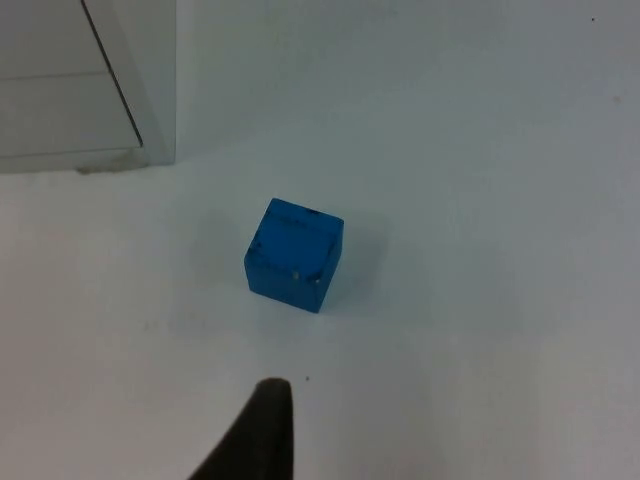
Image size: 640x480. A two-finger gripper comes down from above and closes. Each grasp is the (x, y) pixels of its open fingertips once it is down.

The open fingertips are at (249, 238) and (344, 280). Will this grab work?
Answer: Yes

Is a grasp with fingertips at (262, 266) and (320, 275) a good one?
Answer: No

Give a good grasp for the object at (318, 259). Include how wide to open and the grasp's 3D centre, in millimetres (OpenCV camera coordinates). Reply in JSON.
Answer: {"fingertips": [[246, 244], [348, 276]], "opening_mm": 73, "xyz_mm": [-15, 2, 408]}

